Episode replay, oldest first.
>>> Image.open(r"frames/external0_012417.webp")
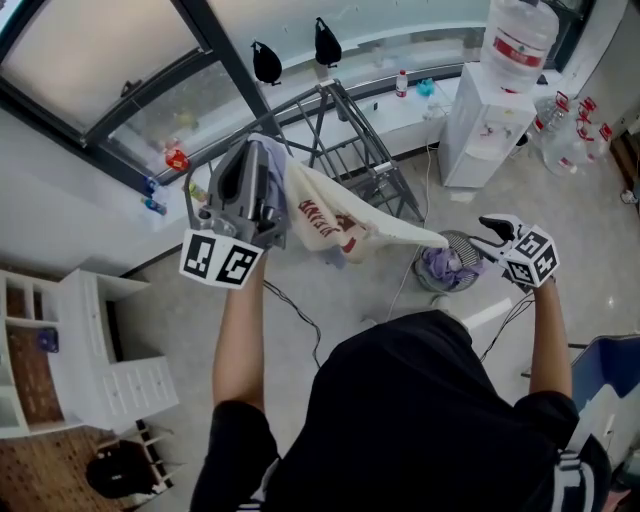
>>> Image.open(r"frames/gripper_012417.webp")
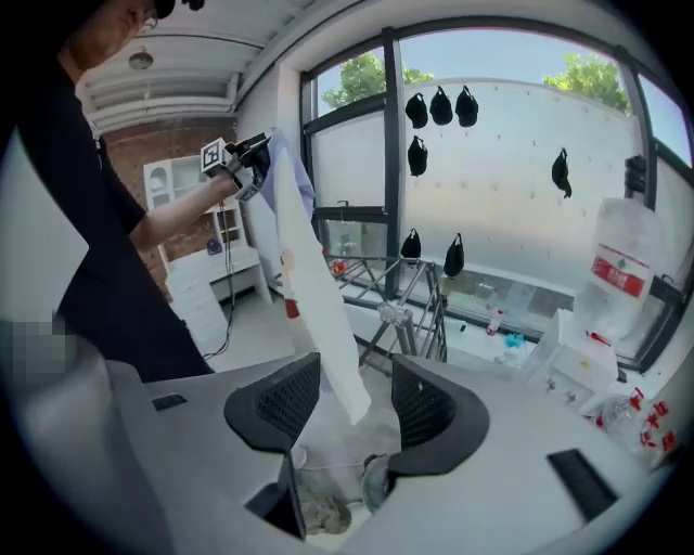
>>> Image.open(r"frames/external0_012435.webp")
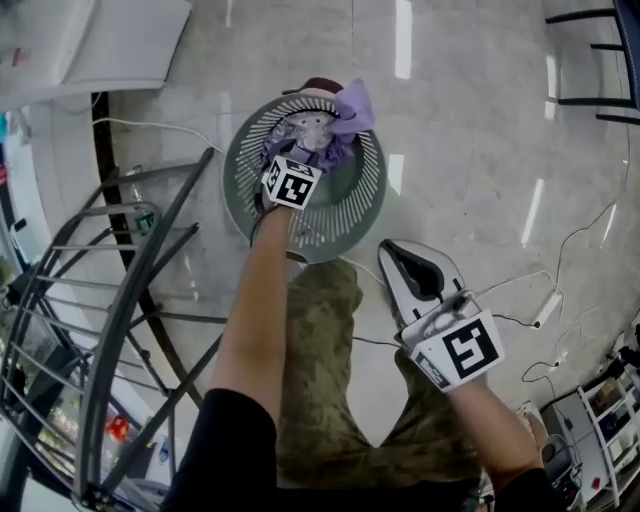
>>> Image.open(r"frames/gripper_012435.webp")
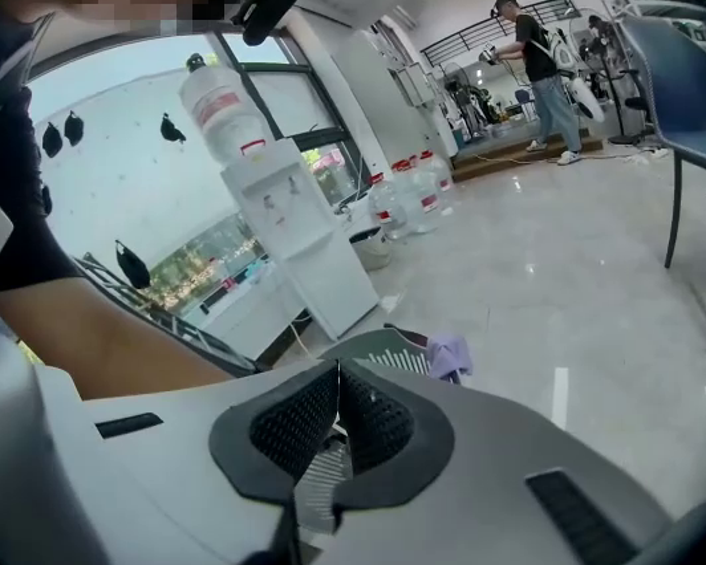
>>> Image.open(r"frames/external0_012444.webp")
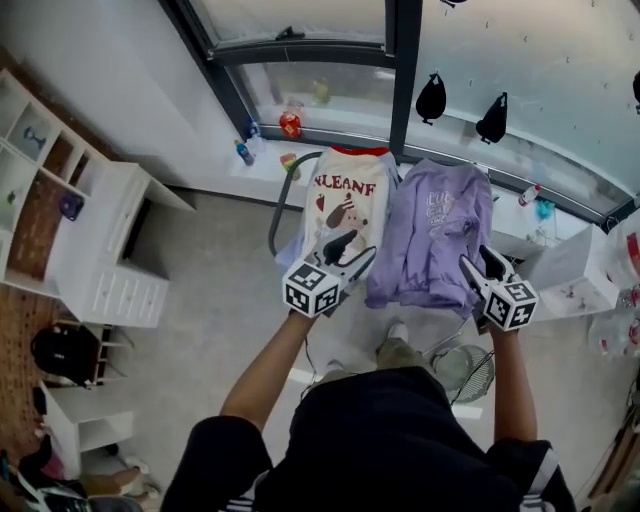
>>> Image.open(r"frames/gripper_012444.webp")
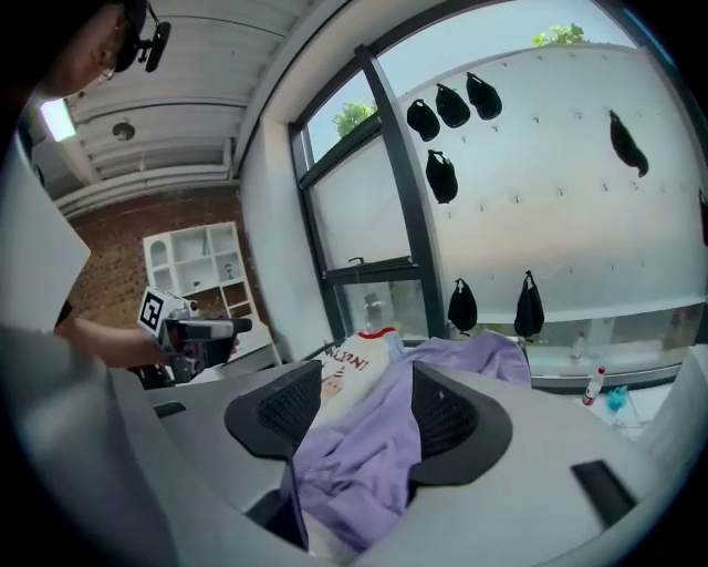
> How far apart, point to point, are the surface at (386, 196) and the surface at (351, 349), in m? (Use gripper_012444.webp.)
0.778 meters
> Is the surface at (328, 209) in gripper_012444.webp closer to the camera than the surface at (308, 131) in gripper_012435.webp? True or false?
true
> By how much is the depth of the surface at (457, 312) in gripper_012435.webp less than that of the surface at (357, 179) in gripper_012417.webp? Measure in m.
0.463 meters
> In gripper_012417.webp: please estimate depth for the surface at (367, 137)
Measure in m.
0.987 meters
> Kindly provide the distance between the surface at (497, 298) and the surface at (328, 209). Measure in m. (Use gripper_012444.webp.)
1.201 meters
